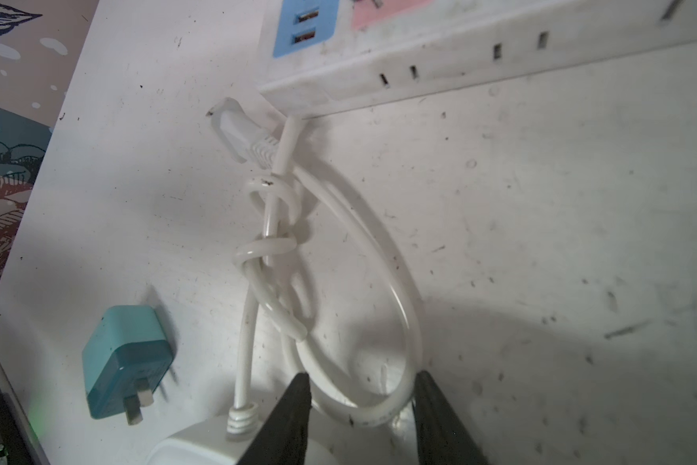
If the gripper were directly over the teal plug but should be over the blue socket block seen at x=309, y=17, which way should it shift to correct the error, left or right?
right
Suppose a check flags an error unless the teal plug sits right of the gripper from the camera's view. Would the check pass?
no
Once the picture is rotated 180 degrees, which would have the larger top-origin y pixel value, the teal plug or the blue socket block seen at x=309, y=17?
the blue socket block
